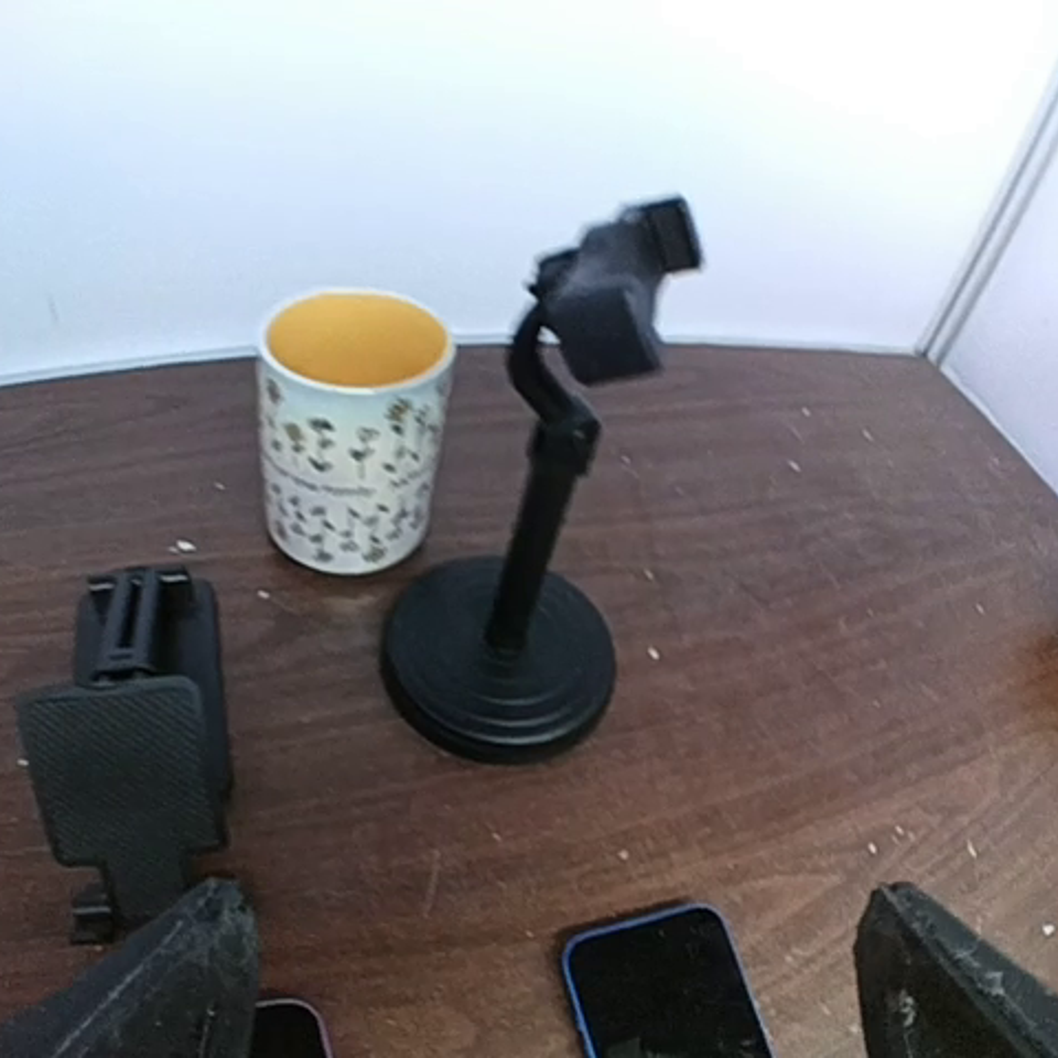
Compared to the patterned mug, is the phone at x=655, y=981 more to the left or to the right in this photo?
=> right
Does the patterned mug have a width below 5cm? Answer yes or no.
=> no
Is the patterned mug down or up from the phone as it appears in the image?
=> up
